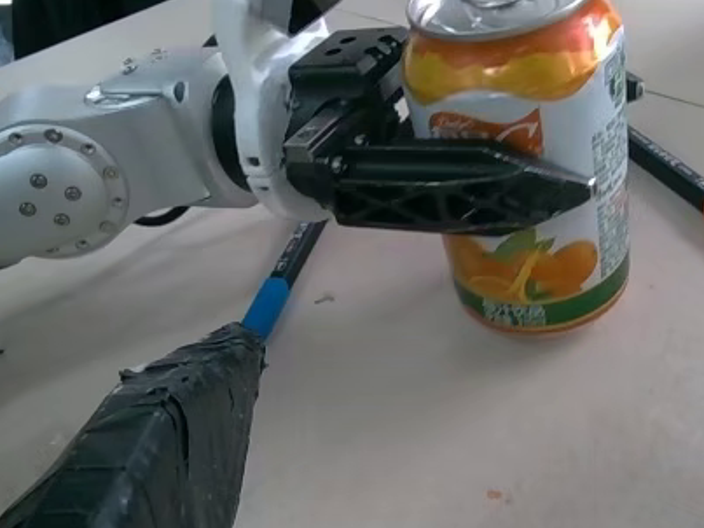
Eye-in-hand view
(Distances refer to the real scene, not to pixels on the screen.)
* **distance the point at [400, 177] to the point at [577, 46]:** 5.5 centimetres
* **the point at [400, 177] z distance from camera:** 18.5 centimetres
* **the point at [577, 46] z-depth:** 17.1 centimetres
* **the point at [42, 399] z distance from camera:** 27.1 centimetres
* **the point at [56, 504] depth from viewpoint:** 6.1 centimetres
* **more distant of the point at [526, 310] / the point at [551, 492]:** the point at [526, 310]
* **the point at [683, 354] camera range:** 20.2 centimetres
